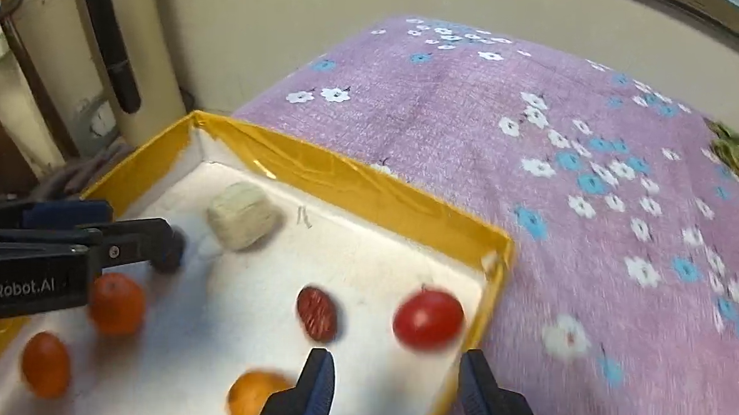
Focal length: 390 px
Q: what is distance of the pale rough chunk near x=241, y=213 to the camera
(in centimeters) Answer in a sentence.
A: The pale rough chunk near x=241, y=213 appears at a camera distance of 19.4 centimeters.
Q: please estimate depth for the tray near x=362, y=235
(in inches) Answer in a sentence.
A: The distance between the lens and the tray near x=362, y=235 is 8.6 inches.
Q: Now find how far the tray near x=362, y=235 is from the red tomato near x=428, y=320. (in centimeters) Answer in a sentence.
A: The straight-line distance between the red tomato near x=428, y=320 and the tray near x=362, y=235 is 7.3 centimeters.
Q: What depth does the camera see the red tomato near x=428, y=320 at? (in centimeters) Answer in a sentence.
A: In this image, the depth of the red tomato near x=428, y=320 is roughly 16.6 centimeters.
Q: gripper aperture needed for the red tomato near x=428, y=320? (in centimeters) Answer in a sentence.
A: Edge to edge, the red tomato near x=428, y=320 spans 3.1 centimeters.
